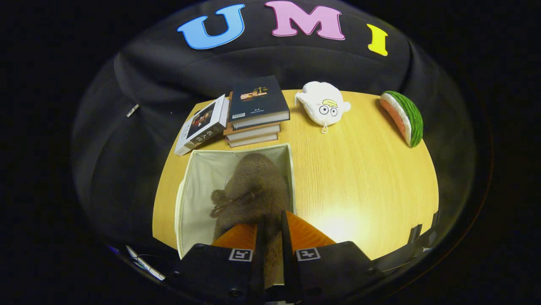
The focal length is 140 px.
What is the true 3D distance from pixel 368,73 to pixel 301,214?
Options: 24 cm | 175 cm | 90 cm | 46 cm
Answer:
90 cm
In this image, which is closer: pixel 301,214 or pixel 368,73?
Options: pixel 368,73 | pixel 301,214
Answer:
pixel 301,214
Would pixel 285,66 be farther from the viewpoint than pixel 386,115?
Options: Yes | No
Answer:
Yes
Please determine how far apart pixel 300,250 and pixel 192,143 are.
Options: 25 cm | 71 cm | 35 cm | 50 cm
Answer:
50 cm
